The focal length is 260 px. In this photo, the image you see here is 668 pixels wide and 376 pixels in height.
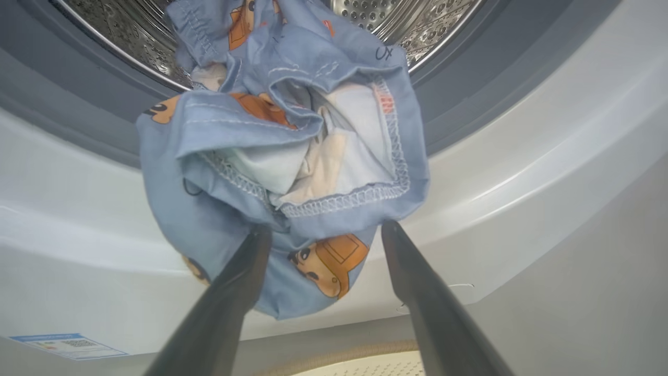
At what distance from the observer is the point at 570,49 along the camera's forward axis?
13.5 centimetres

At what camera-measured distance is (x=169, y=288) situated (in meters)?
0.20

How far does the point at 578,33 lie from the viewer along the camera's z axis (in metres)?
0.13

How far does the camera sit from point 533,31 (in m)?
0.15

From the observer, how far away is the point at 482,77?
17.8 centimetres

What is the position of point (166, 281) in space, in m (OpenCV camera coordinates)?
(-0.124, 0.061, 0.187)

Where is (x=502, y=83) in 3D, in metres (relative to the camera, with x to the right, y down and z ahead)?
(0.111, -0.076, 0.164)

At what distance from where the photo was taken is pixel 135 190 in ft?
0.48

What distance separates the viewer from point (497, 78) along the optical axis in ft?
0.55

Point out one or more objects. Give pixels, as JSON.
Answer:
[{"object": "blue label", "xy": [67, 344]}, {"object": "steel drum", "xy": [417, 26]}]

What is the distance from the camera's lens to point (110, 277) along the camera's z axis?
17.4 cm
